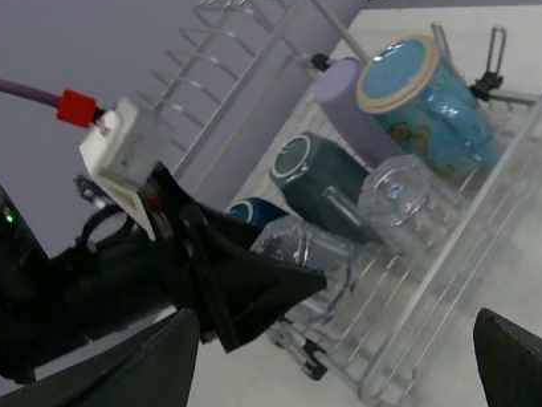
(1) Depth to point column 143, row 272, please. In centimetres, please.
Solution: Estimated at 32.1cm.
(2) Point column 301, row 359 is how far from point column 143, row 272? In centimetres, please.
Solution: My estimate is 20.8cm.
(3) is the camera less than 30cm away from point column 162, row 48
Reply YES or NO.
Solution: NO
